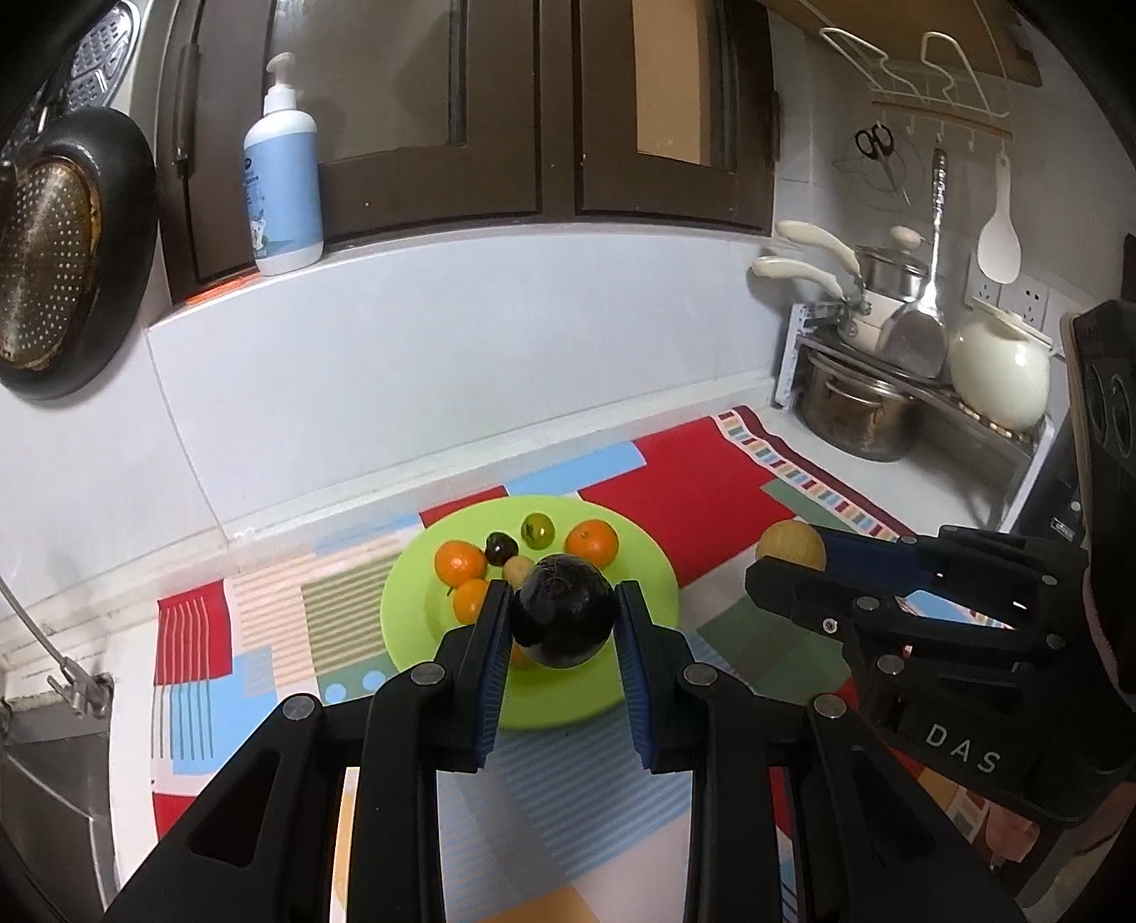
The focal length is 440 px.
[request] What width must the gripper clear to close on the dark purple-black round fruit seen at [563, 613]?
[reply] 0.03 metres
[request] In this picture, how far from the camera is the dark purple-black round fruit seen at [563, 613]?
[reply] 0.10 metres
